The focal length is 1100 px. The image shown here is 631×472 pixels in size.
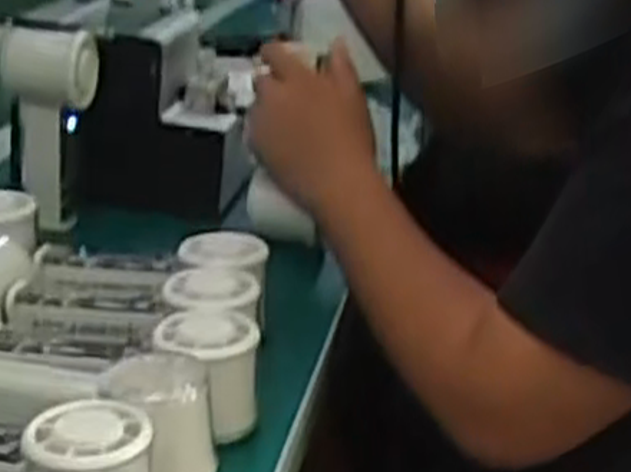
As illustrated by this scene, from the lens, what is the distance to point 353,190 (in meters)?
0.978

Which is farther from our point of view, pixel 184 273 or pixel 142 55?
pixel 142 55

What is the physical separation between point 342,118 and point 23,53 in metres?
0.265

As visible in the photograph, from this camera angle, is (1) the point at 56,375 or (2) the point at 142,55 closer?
(1) the point at 56,375

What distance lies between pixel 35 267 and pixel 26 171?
10.76 inches

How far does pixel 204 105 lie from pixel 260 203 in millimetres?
184

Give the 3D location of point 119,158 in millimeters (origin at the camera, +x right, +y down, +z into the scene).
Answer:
(-172, -68, 964)

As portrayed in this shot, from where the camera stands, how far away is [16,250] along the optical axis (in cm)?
69.6

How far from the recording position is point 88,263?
724 mm

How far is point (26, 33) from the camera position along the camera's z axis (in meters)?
0.854

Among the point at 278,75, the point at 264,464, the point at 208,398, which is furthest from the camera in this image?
the point at 278,75

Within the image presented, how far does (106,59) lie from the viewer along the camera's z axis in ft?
2.823

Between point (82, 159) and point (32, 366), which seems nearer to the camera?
point (32, 366)

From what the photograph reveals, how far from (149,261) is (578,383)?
10.84 inches

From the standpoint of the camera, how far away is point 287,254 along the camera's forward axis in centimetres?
82.7

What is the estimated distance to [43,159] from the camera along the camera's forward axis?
3.062 feet

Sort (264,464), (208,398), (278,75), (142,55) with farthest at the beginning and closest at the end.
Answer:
(142,55), (278,75), (264,464), (208,398)

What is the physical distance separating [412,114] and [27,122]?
1.720ft

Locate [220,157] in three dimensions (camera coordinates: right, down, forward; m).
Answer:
(-0.087, -0.072, 1.009)

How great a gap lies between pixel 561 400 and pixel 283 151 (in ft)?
1.131

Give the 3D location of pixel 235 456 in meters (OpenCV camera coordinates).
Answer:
(-0.044, 0.122, 0.599)

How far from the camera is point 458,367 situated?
653mm

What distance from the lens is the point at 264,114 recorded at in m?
0.835
